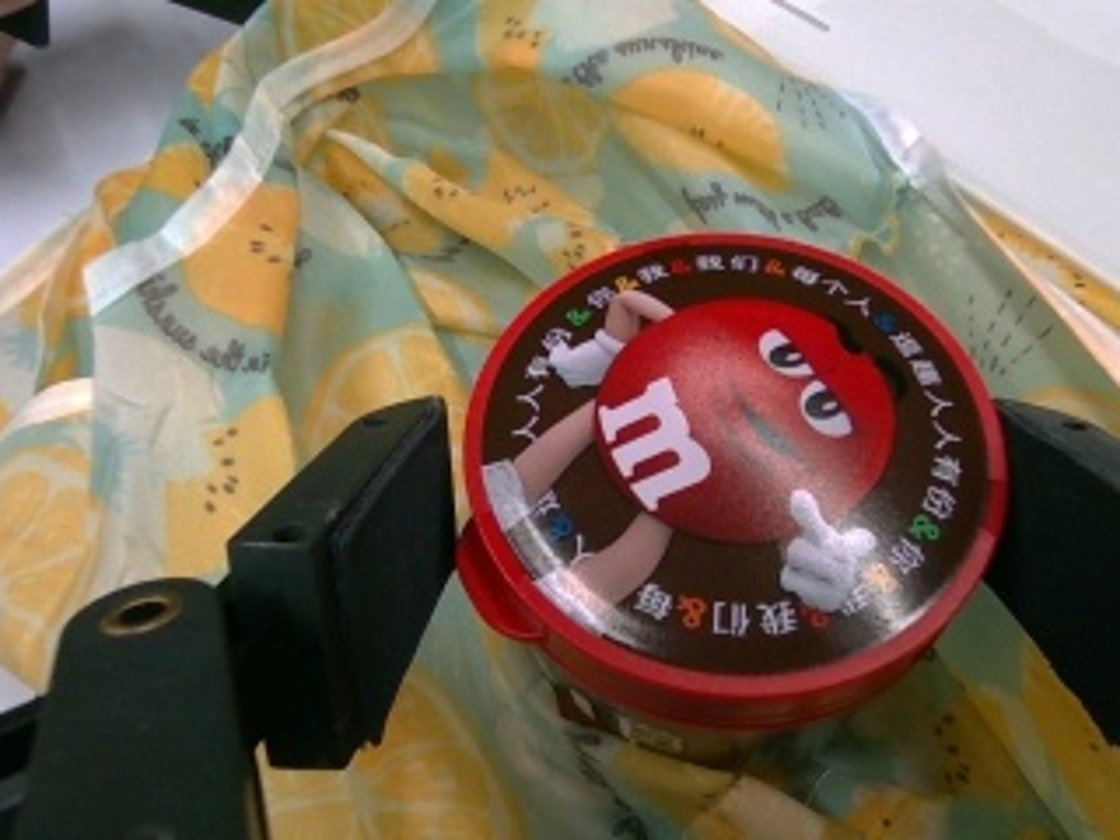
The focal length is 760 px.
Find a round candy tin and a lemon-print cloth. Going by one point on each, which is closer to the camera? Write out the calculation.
Round candy tin: pixel (736, 474), depth ≈ 7.3 cm
Lemon-print cloth: pixel (418, 148), depth ≈ 18.6 cm
Comparison: 7.3 < 18.6
Answer: round candy tin
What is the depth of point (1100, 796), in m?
0.110
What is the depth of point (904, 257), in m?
0.132
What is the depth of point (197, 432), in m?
0.116
